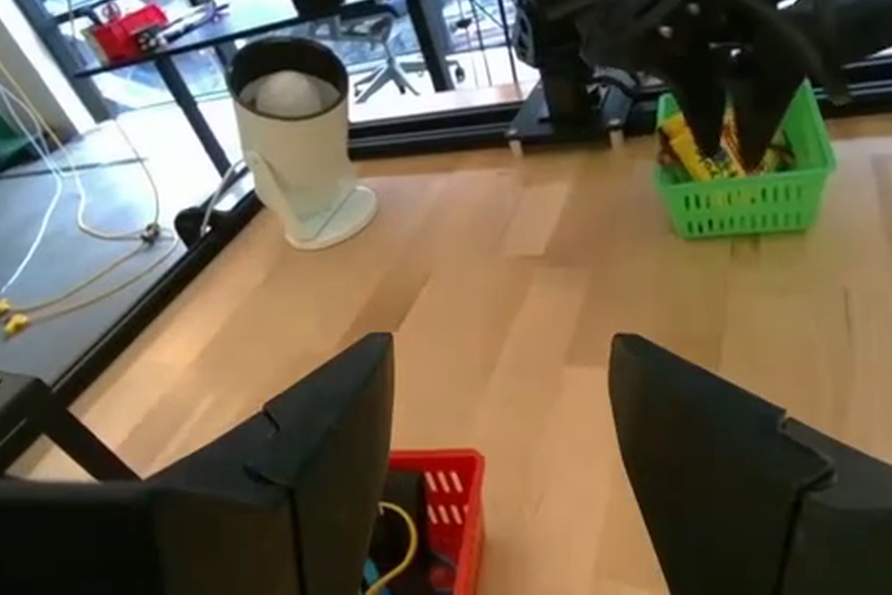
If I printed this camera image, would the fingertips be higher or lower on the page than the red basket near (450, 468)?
higher

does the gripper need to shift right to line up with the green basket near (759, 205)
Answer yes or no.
yes

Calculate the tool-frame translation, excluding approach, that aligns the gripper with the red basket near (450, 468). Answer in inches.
0.3 left and 5.9 down

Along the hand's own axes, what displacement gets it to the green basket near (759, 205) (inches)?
8.2 right, 2.4 down and 12.7 forward

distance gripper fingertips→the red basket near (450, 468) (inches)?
8.6

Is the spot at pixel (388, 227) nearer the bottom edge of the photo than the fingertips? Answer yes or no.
no

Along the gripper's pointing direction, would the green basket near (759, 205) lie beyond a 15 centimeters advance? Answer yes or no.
yes

